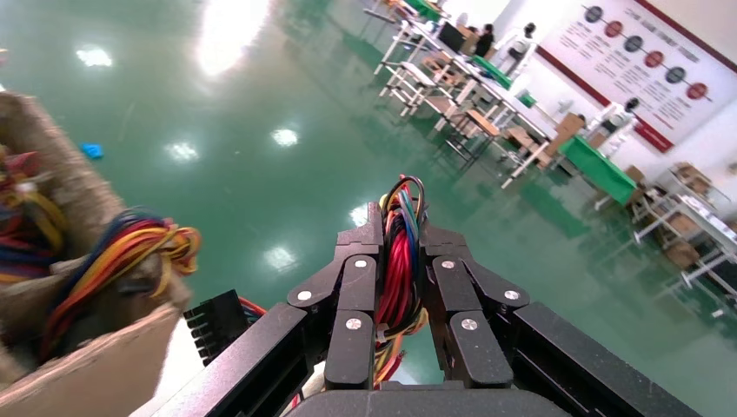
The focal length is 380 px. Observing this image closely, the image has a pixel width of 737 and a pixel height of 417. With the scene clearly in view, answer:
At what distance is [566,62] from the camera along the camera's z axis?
506.6cm

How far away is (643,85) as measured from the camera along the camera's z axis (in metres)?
4.77

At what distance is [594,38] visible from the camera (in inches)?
191.16

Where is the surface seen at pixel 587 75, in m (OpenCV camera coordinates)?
(2.875, -1.833, 5.001)

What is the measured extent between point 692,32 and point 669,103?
80.5cm

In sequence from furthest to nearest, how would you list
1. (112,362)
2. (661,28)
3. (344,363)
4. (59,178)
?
(661,28) > (59,178) > (112,362) > (344,363)

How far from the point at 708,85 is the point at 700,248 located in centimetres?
194.2

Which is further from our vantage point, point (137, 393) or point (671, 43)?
point (671, 43)

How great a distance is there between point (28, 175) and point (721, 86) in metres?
6.22

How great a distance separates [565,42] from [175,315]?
593.2 cm

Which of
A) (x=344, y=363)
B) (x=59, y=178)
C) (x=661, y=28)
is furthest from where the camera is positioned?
(x=661, y=28)

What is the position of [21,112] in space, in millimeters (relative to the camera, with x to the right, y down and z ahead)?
(-306, -88, 329)

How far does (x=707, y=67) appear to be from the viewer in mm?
4450

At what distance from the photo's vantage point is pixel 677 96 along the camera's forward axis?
4.64 m

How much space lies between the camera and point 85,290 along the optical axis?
0.29m

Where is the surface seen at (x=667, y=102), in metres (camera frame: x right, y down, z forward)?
(3.720, -1.389, 4.700)

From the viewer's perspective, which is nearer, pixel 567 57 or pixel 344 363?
pixel 344 363

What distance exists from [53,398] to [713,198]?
6.06 meters

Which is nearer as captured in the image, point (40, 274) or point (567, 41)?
point (40, 274)

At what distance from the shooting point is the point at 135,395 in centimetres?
31.2

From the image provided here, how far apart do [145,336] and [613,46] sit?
5997mm

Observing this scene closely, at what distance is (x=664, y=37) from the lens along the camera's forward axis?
454.9 cm

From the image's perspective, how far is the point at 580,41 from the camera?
193.84 inches
